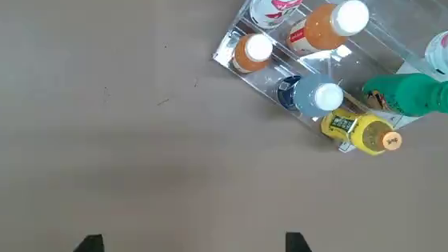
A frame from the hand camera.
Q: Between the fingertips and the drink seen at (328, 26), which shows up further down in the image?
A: the fingertips
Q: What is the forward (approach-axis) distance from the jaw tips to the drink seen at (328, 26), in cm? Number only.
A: 24.8
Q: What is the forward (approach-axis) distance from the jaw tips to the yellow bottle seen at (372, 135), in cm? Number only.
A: 33.2
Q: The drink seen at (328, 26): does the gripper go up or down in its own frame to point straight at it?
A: up
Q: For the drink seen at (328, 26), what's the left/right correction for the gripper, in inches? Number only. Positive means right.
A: 5.9
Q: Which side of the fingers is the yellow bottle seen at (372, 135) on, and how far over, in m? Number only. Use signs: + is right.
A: 0.255
